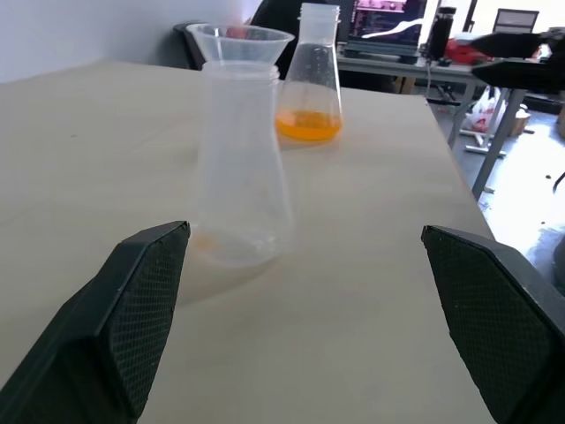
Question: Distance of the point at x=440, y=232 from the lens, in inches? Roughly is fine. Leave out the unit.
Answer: 4

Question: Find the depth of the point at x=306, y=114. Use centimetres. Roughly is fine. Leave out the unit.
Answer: 44

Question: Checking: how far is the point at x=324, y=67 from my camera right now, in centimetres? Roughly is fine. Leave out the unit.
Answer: 41

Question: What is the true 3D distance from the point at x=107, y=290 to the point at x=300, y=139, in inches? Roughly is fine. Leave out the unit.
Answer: 18

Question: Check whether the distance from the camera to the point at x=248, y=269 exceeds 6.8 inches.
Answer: yes

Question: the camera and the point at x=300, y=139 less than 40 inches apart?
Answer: yes

